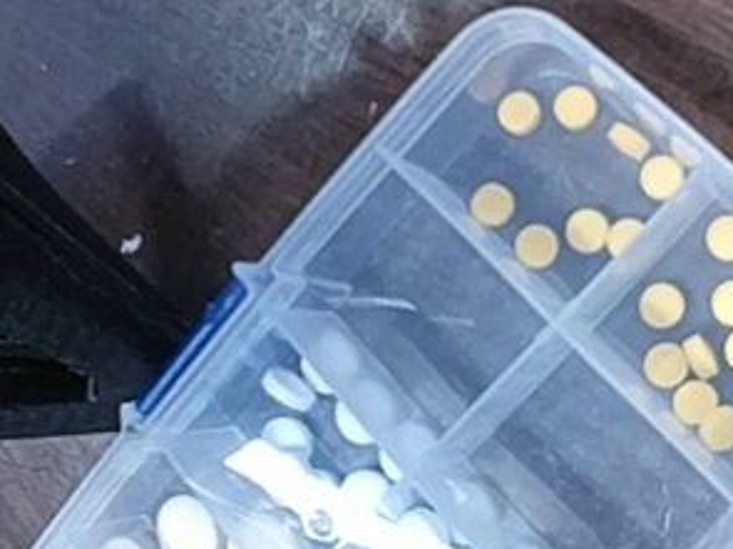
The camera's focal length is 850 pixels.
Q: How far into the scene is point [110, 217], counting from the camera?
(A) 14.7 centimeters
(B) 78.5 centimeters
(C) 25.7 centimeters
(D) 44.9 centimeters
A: A
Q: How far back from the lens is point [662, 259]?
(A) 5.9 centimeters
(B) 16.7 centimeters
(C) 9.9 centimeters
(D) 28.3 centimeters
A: C
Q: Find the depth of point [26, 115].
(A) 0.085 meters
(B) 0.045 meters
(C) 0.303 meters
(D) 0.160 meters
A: D
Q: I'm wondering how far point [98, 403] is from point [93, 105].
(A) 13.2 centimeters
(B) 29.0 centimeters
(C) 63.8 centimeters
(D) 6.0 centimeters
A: D
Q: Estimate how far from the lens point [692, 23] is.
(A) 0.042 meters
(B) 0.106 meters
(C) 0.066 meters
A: B
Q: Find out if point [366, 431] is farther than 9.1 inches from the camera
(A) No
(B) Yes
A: A
